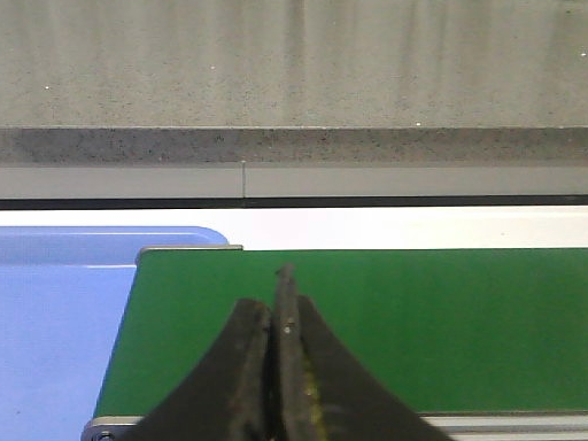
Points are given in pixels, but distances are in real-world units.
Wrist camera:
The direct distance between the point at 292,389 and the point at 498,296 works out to 0.335 m.
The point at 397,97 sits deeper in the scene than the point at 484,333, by 0.268 m.
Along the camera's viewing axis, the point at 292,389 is 0.083 m out.
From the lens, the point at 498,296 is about 0.388 m away.
